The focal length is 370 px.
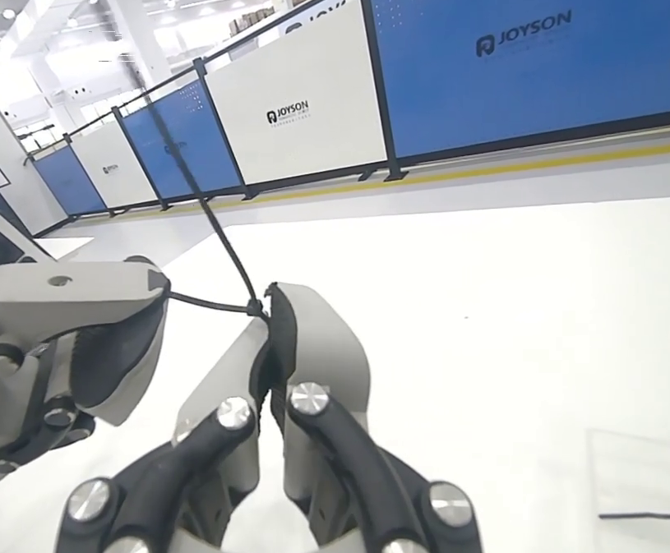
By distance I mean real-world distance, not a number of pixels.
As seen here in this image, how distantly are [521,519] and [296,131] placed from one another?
2.420 m

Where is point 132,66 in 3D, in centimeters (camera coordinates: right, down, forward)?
(-262.2, -266.7, 471.7)

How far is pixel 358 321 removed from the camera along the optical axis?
374mm

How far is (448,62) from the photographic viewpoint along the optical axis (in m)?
1.664

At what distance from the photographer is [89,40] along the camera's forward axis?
4.402 m

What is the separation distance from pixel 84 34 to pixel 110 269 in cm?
590.4

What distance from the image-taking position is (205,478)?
67mm

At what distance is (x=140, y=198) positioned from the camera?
3433mm

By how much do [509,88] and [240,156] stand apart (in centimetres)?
173.8

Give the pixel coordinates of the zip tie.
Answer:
(228,246)

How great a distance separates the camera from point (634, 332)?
0.282 metres

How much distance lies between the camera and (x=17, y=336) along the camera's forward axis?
95 millimetres

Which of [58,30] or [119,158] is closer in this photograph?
[119,158]

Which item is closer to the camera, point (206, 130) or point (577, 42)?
point (577, 42)

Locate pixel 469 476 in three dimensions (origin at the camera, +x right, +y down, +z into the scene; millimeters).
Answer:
(81, 122, 220)

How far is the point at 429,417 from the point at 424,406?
0.010 meters

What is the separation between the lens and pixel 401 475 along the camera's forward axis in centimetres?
7.3

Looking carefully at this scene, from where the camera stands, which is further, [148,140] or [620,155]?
[148,140]
